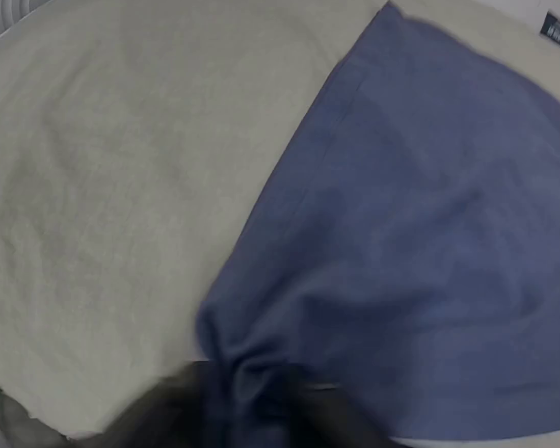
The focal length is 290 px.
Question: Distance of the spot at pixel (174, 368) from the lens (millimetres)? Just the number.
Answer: 116

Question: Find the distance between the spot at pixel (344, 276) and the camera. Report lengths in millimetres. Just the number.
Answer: 139

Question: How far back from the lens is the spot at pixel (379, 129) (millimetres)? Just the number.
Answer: 190

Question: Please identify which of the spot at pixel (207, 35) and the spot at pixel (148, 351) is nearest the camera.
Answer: spot at pixel (148, 351)

